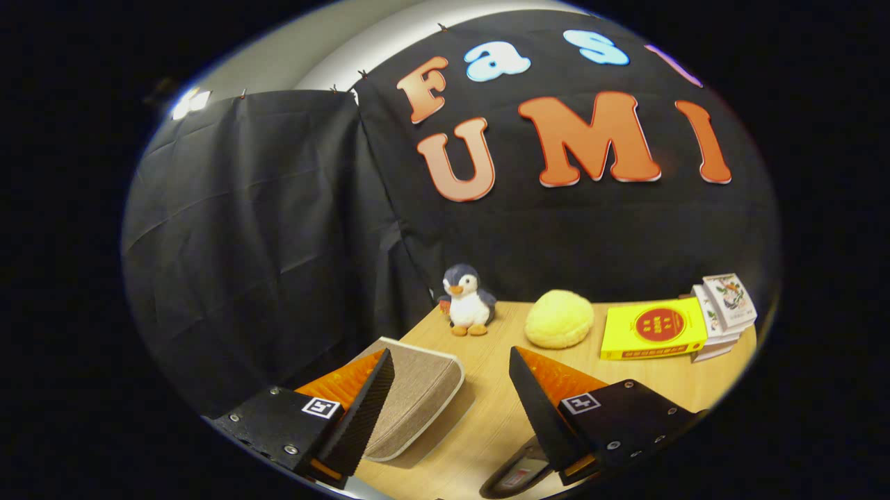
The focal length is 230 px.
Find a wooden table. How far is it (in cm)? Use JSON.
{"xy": [487, 423], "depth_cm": 31.8}
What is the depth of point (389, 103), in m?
0.747
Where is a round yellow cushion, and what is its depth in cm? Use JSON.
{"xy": [560, 318], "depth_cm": 44.4}
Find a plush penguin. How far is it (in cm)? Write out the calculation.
Pixel: (467, 298)
Opposite edges: (449, 303), (492, 295)
Span in pixels = sqrt((492 - 449)^2 + (303 - 295)^2) = 44 px
Real span: about 12.2 cm
Depth = focal length * real span / span in pixels = 230 * 12.2 / 44 = 63.8 cm
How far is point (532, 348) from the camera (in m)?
0.499
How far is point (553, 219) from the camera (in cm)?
62.5
